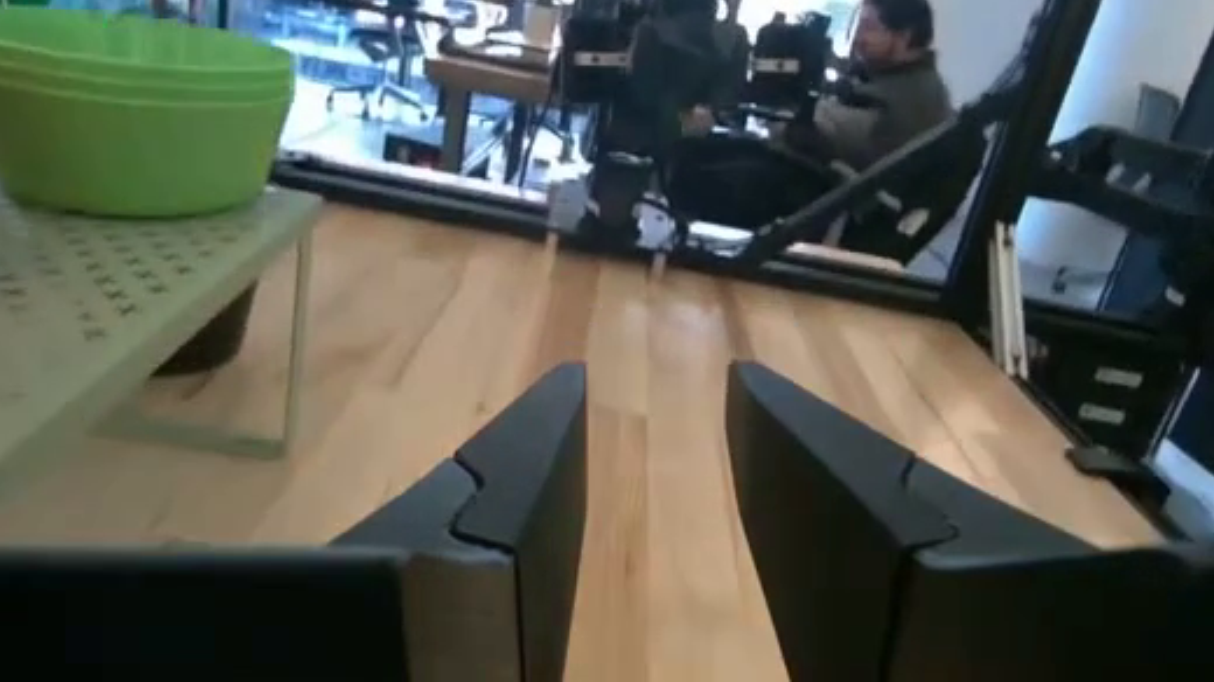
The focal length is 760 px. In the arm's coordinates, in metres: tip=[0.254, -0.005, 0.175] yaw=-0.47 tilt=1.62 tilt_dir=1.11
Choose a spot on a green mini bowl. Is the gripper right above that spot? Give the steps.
Green mini bowl: pixel (264, 87)
Where the gripper would land: below the picture
Gap right in the picture: about -0.137 m
Gap up in the picture: about 0.187 m
Picture right, in the arm's axes = (cos(yaw), sin(yaw)) = (cos(-0.47), sin(-0.47)) = (0.892, -0.453)
Picture up, in the arm's axes = (-sin(yaw), cos(yaw)) = (0.453, 0.892)
Move = gap right * picture right + gap up * picture up = -0.137 * (0.892, -0.453) + 0.187 * (0.453, 0.892) = (-0.037, 0.229) m
Target = tip + move = (0.254, -0.005) + (-0.037, 0.229) = (0.217, 0.224) m
Length of the move = sqrt((-0.037)^2 + 0.229^2) = 0.232 m
Lined up (within 0.02 m)? 0.232 >= 0.02, so no
